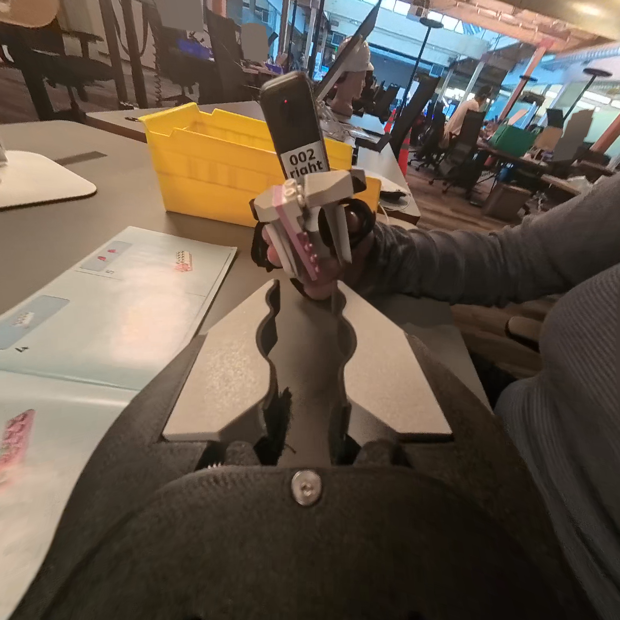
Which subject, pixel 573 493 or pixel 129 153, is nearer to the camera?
pixel 573 493

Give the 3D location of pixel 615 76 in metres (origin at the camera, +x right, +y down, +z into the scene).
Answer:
(4.693, -3.587, 3.994)

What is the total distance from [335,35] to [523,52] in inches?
136.16

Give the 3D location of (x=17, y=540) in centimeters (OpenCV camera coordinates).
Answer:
(-12.0, 9.4, 10.6)

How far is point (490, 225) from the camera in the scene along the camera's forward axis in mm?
3218

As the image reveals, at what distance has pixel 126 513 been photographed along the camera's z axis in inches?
1.95

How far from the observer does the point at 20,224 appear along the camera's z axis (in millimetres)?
261

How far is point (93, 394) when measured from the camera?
0.481ft

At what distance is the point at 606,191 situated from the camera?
9.88 inches

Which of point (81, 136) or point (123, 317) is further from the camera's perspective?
point (81, 136)

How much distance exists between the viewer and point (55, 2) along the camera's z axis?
0.29 m

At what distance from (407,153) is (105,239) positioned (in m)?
3.67

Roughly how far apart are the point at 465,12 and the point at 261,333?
7347 mm

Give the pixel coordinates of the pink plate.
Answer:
[295, 231]

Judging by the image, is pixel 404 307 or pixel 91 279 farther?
pixel 404 307

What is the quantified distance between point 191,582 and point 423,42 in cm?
648.0

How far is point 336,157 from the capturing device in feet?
1.60

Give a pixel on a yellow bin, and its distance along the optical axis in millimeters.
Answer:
(218, 174), 315 millimeters

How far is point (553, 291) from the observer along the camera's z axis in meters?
0.31

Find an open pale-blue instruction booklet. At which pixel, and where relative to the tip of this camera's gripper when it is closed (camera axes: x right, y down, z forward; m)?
(117, 295), offset (-0.164, 0.003, 0.069)
